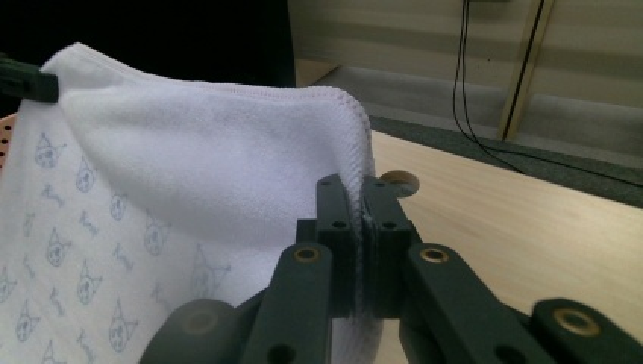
[INFO] nearest to cam (the point at (561,328)|the point at (109,220)): The point at (561,328)
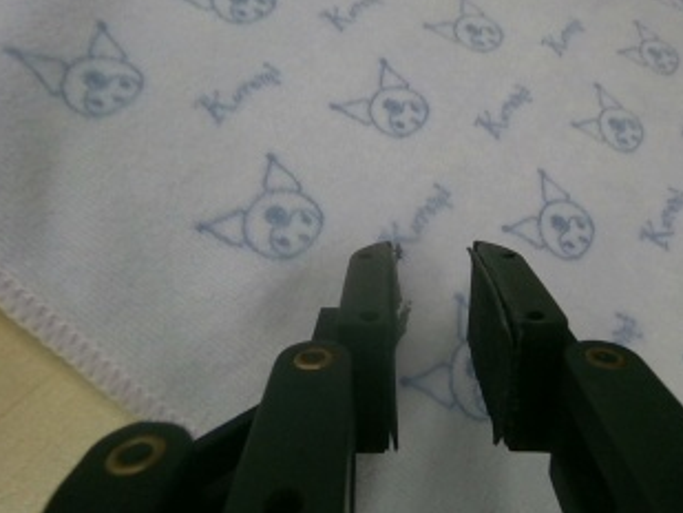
[INFO] nearest to cam (the point at (509,197)|the point at (100,281)): The point at (100,281)
